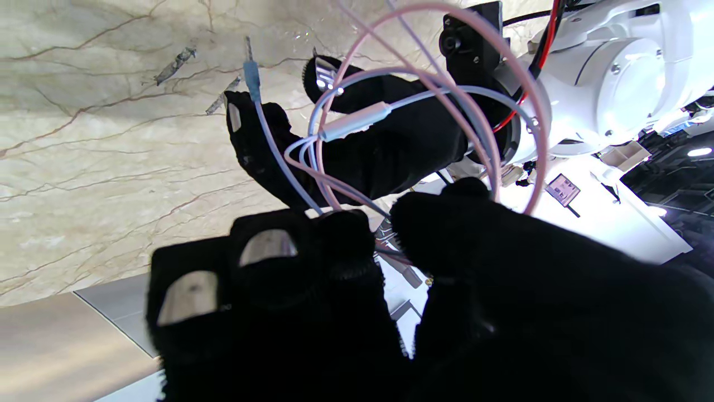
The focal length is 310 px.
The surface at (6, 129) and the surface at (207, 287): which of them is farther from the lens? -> The surface at (6, 129)
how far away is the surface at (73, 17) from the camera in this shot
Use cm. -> About 18.0 cm
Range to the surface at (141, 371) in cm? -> About 41.3 cm
